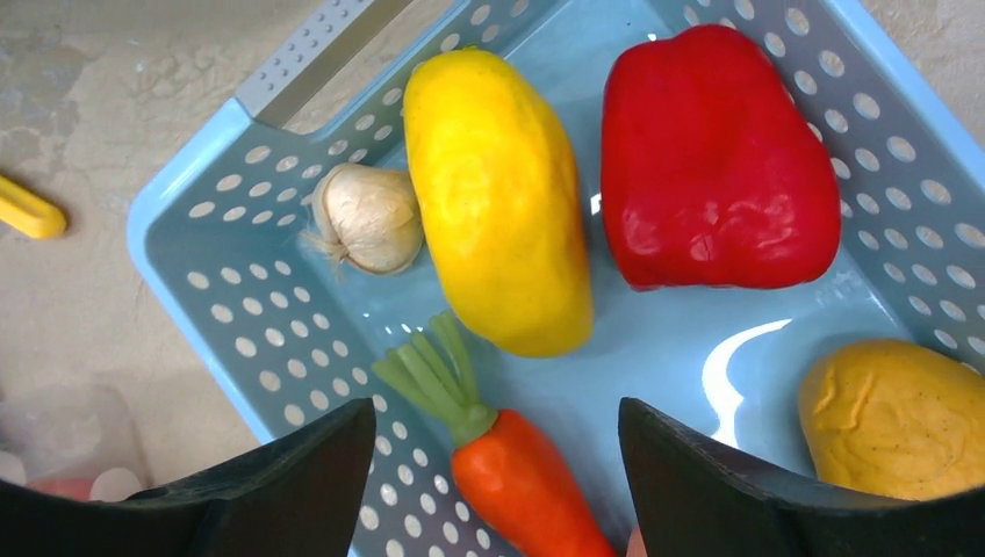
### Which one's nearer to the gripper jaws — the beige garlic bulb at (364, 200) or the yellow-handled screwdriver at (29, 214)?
Looks like the beige garlic bulb.

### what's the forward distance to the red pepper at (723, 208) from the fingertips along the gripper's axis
That'd be 4.1 centimetres.

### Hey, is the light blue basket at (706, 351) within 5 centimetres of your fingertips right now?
No.

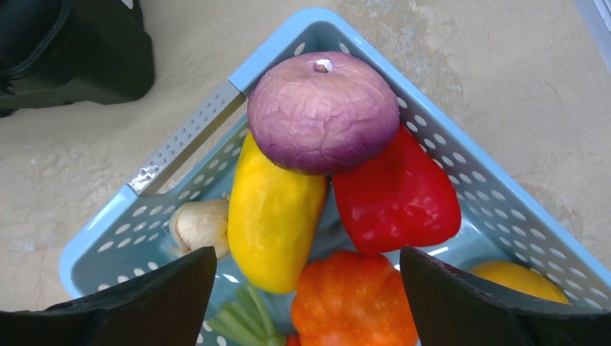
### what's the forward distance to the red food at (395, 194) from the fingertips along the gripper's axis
That'd be 4.0 centimetres.

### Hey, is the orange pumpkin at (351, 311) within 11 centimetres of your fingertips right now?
Yes.

